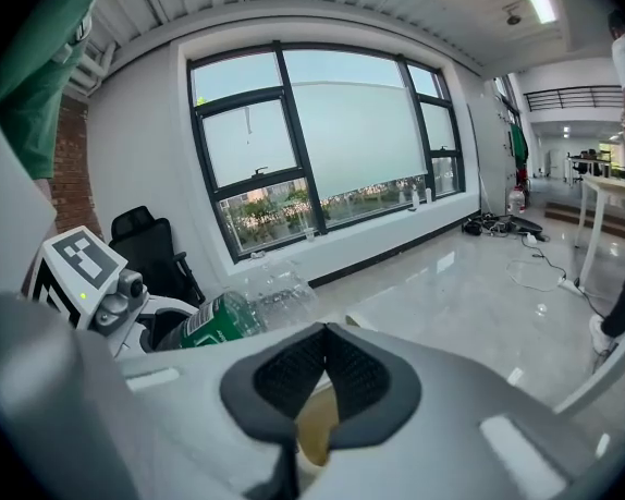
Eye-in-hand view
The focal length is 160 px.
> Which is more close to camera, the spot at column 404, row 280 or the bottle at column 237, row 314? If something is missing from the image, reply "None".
bottle at column 237, row 314
